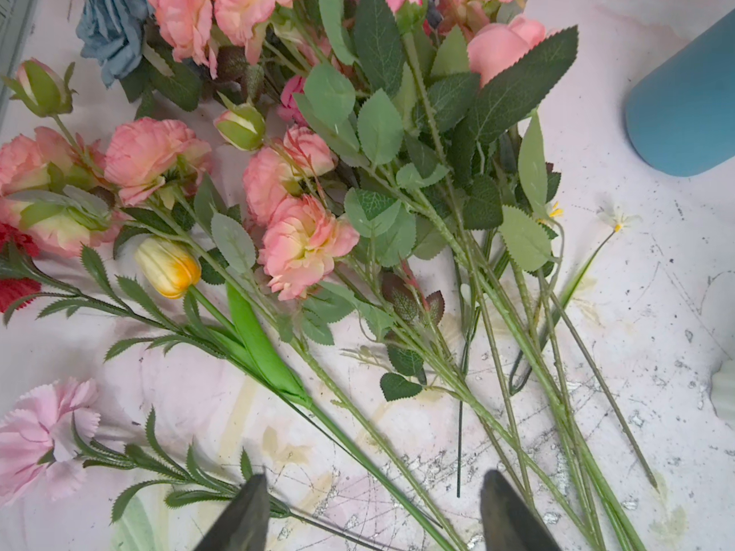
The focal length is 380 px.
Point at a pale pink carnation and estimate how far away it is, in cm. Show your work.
Location: (309, 237)
Edge pixels: (270, 277), (328, 212)
Span in pixels = √((328 − 270)² + (277 − 212)²) = 87 px
True span ≈ 5.5 cm
Depth = focal length × true span ÷ span in pixels = 380 × 5.5 ÷ 87 = 24.0 cm
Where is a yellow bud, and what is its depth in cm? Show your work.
Location: (168, 264)
Edge pixels: (143, 241), (188, 287)
Span in pixels = √((188 − 143)² + (287 − 241)²) = 64 px
True span ≈ 4.2 cm
Depth = focal length × true span ÷ span in pixels = 380 × 4.2 ÷ 64 = 24.9 cm
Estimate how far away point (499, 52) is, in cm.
23.5
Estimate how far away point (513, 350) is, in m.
0.319
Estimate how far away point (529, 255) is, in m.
0.255
